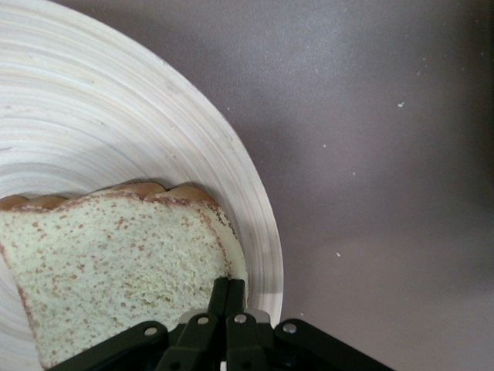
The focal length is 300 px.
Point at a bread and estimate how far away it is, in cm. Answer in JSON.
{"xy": [106, 260], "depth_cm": 16.3}
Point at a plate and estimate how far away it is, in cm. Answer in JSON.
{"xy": [98, 115], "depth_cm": 16.0}
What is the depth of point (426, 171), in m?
0.20
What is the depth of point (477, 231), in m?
0.21
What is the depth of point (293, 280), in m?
0.22
